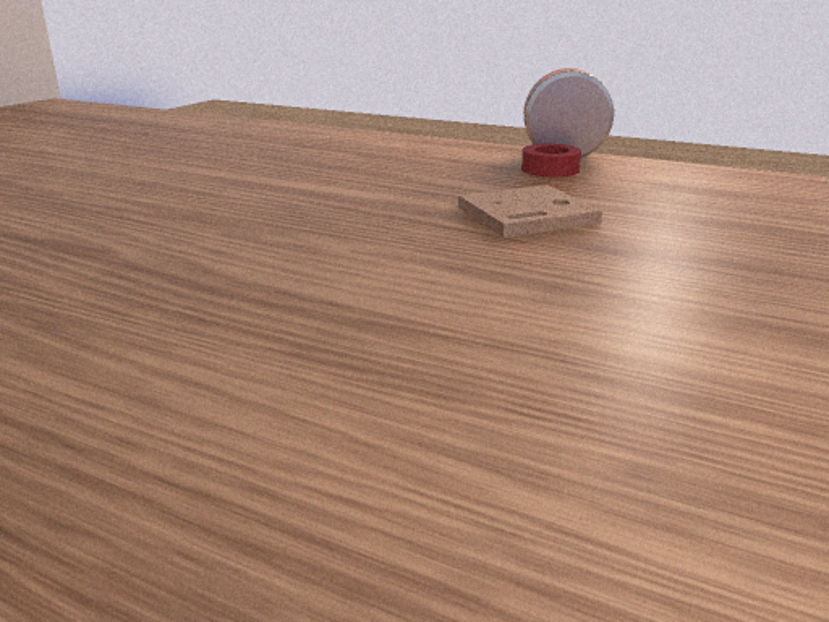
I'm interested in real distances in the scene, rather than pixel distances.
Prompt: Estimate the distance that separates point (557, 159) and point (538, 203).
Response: Around 12.2 cm

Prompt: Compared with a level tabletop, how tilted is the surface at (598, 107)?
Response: Around 90 deg

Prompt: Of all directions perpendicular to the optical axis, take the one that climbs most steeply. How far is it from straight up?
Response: Around 25 deg

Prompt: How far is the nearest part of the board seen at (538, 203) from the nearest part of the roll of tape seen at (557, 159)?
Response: Around 6.5 cm

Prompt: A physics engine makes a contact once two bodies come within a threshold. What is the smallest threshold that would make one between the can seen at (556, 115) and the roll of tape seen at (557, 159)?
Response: Around 0.5 cm

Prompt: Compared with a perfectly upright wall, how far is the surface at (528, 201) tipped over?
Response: Around 90 deg

